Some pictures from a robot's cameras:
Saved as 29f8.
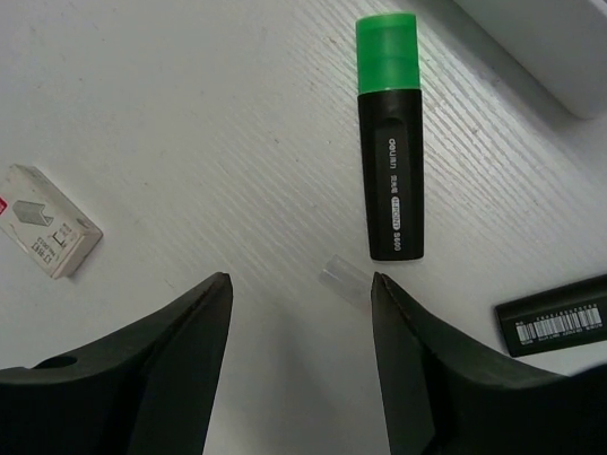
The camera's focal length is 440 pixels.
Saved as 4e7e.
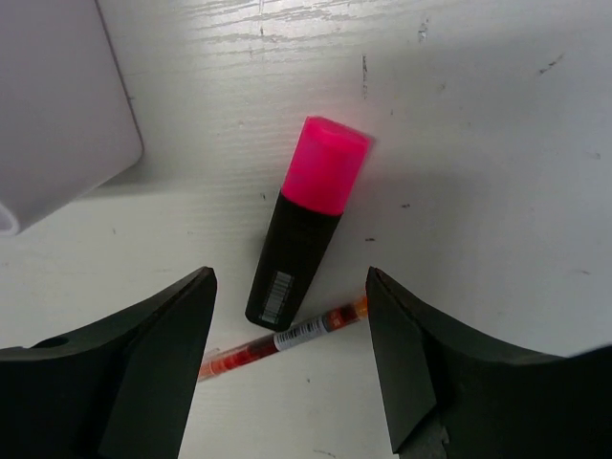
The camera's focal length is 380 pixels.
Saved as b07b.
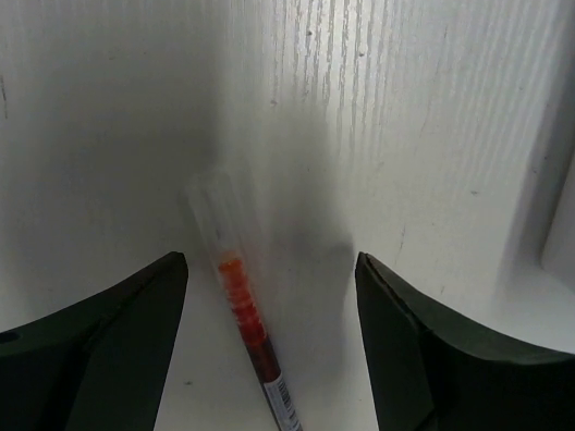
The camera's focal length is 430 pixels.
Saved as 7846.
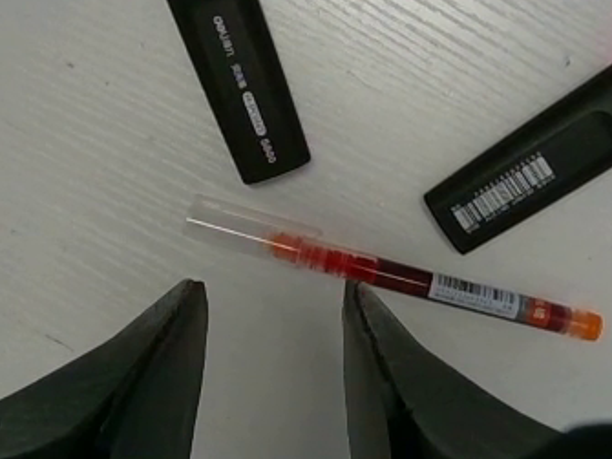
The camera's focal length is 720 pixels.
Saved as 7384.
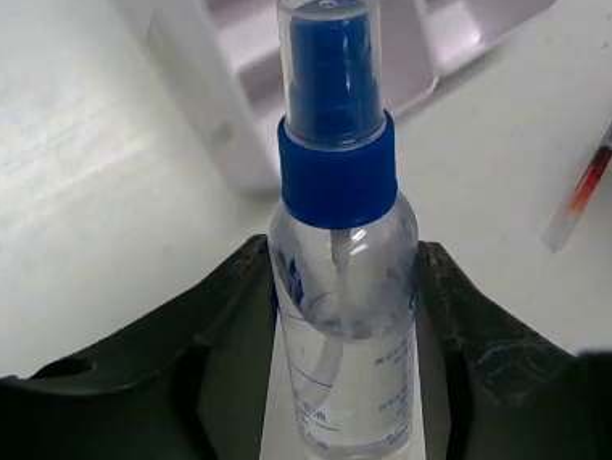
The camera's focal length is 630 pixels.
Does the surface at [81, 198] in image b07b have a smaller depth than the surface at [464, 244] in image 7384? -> yes
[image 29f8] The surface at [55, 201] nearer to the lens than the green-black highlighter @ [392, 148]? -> no
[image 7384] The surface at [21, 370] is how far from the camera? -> about 0.290 m
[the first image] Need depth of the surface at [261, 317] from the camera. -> about 0.220 m
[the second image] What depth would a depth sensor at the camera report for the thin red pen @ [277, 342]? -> about 0.200 m
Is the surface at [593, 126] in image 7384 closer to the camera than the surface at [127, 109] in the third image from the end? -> no
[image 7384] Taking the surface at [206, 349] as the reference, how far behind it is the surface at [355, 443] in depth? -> about 0.077 m
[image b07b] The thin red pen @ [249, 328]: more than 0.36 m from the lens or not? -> no
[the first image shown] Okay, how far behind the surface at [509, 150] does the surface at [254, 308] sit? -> about 0.030 m
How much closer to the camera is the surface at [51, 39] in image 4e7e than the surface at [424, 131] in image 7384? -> 0.247 m
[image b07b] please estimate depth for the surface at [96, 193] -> about 0.139 m
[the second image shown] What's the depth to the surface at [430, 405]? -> about 0.075 m
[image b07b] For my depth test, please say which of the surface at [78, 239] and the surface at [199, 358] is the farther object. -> the surface at [199, 358]
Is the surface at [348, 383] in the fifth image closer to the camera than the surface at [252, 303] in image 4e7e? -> yes
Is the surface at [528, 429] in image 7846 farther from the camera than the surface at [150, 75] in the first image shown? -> no
